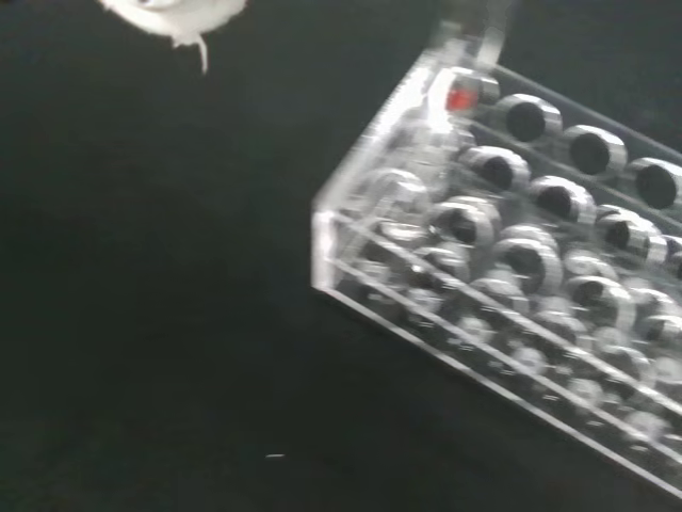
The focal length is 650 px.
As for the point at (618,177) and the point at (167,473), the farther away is the point at (618,177).
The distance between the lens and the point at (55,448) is 25.2 centimetres.
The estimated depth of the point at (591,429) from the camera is 26.4 centimetres.
